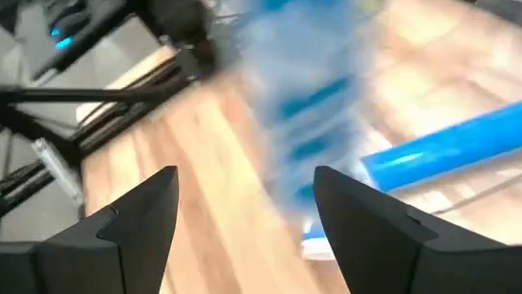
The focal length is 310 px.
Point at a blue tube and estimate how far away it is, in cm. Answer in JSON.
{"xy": [485, 137], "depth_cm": 32.0}
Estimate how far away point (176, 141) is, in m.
0.583
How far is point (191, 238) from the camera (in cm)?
46.2
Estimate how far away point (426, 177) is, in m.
0.338
